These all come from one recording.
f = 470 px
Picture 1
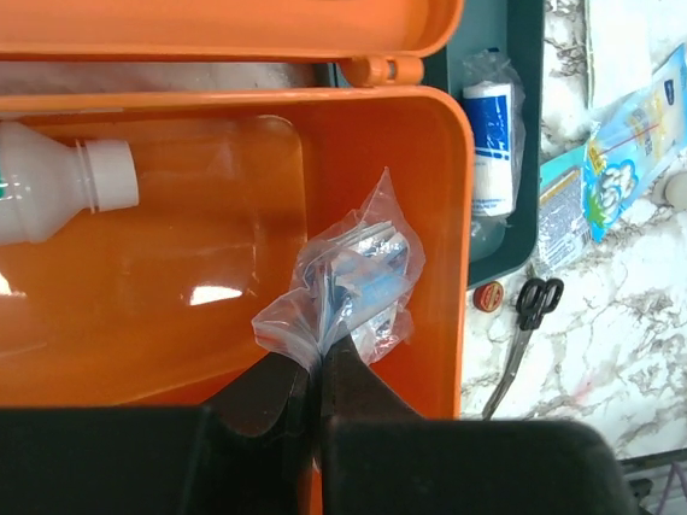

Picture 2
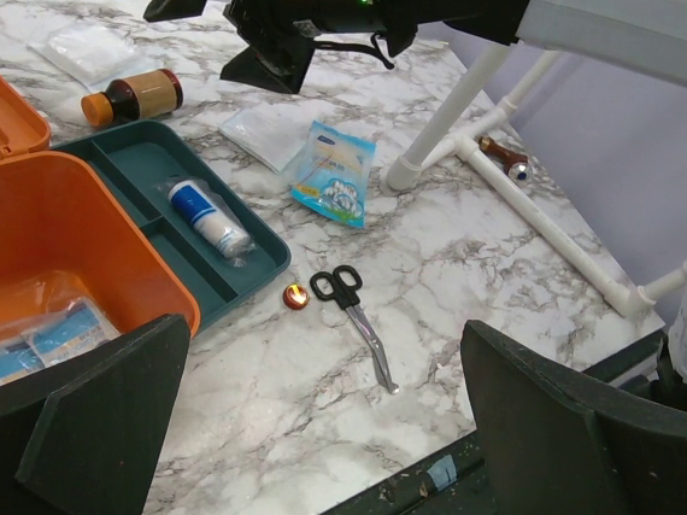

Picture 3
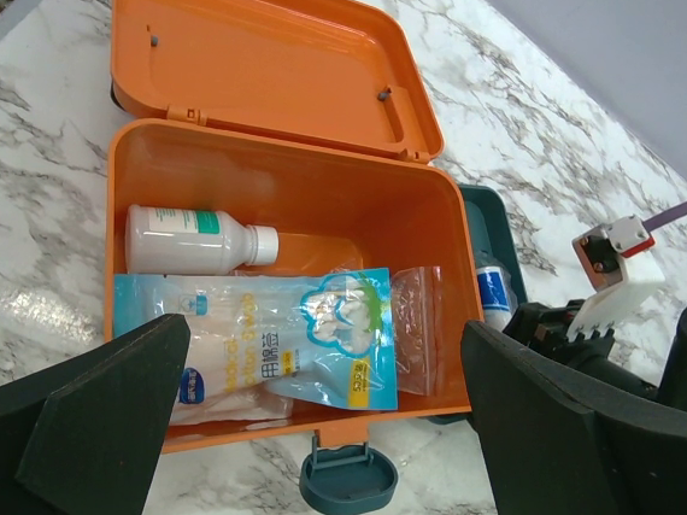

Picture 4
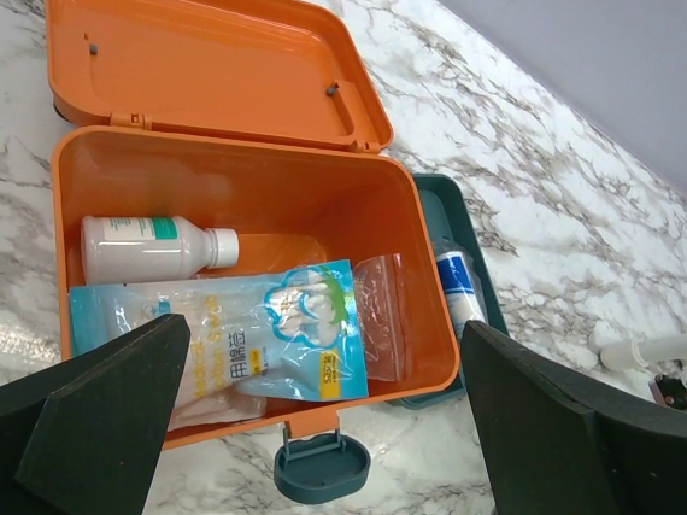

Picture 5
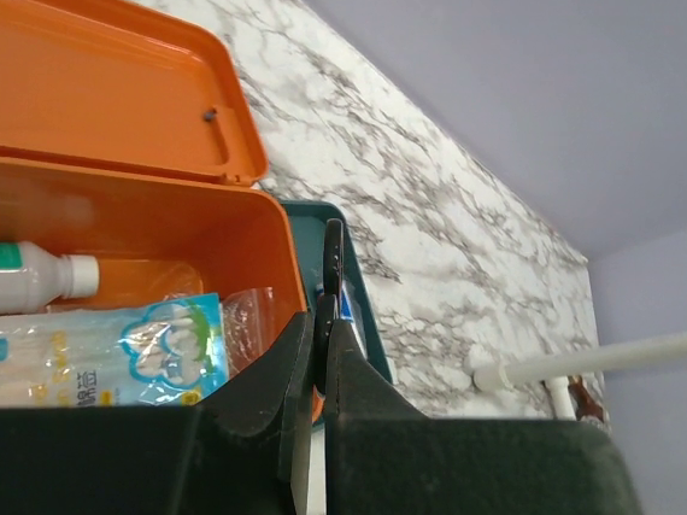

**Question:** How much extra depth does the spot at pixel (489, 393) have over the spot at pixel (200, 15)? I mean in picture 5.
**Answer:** 0.112 m behind.

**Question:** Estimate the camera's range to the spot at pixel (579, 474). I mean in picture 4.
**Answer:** 0.074 m from the camera.

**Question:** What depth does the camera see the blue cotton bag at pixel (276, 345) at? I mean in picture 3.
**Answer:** Its depth is about 0.287 m.

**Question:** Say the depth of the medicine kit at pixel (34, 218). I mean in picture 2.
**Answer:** The depth is 0.337 m.

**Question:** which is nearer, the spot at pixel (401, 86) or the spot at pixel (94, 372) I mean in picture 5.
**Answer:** It's the spot at pixel (94, 372).

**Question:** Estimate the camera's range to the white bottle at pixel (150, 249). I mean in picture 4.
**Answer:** Around 0.300 m.

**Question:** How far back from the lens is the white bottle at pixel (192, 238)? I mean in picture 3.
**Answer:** Somewhere near 0.304 m.

